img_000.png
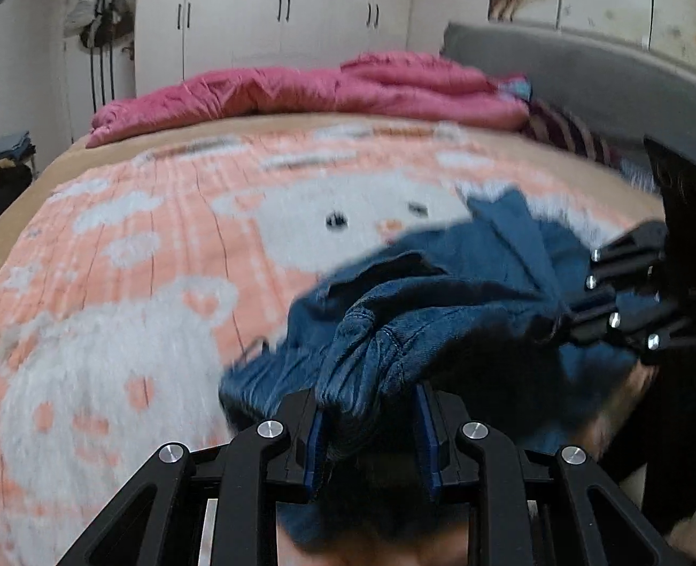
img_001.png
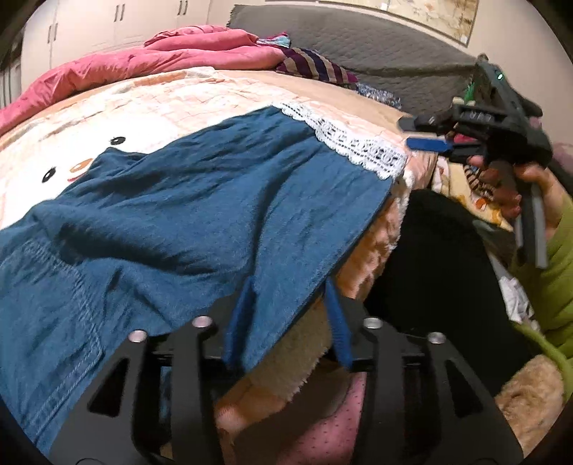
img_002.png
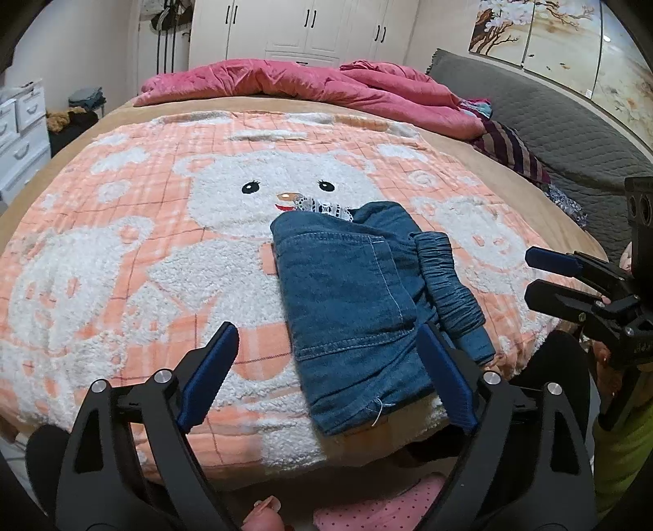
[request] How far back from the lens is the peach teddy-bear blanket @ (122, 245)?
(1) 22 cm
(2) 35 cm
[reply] (1) 22 cm
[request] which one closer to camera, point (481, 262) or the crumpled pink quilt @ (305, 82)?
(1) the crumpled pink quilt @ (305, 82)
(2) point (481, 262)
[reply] (2) point (481, 262)
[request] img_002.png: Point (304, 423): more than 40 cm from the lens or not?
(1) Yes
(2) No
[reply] (2) No
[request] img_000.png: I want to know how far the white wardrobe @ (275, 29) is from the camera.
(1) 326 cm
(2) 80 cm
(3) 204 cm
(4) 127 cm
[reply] (3) 204 cm
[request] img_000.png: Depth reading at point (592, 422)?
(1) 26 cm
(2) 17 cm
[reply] (2) 17 cm
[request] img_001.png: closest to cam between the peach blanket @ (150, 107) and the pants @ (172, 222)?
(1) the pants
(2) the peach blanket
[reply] (1) the pants
